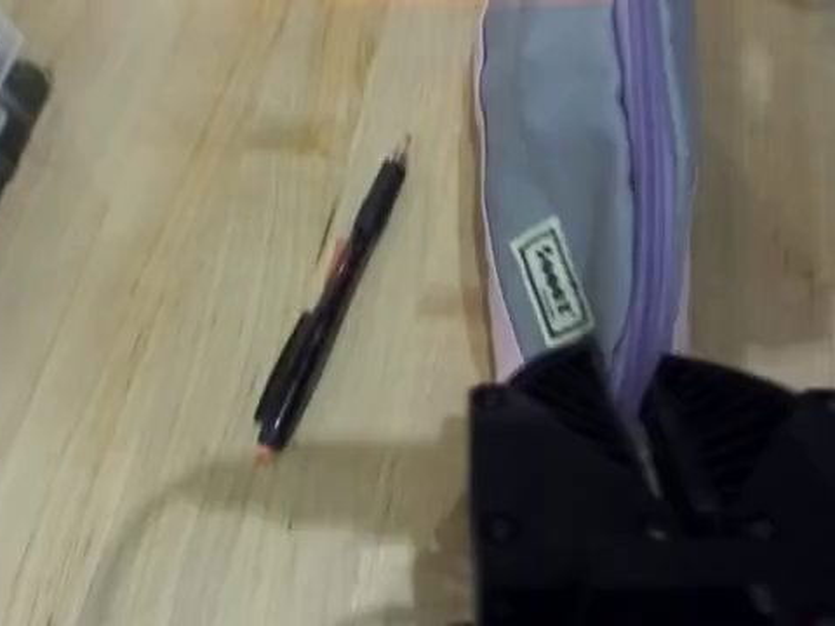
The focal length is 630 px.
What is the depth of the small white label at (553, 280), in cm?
20.6
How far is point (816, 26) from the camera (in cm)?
32.2
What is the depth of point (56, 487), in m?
0.231
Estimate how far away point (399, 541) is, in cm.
23.2
